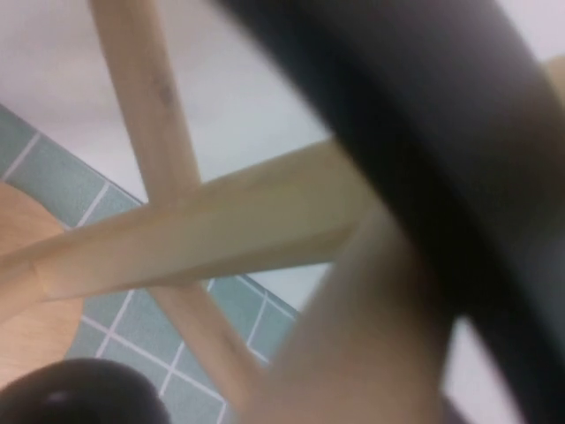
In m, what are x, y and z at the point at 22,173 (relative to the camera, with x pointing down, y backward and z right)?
(-0.026, -0.314, -0.147)

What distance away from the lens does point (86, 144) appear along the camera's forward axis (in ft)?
1.111

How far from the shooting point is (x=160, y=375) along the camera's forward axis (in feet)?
1.113

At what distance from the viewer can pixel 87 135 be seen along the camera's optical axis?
334mm

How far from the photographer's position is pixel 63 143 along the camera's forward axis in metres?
0.346

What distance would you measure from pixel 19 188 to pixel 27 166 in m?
0.015

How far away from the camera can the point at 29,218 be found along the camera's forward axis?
305 mm

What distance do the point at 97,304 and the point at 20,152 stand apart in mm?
100

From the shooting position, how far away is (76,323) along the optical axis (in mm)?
297

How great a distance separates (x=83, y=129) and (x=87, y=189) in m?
0.037

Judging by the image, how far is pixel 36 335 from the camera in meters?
0.280

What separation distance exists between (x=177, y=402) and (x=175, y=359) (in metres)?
0.026

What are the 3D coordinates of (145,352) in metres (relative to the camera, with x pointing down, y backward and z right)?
(0.085, -0.336, -0.082)

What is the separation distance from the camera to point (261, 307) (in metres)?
0.407

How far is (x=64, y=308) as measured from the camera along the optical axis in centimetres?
29.4

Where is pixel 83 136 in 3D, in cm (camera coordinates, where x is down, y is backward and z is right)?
(-5.1, -33.5, -12.0)
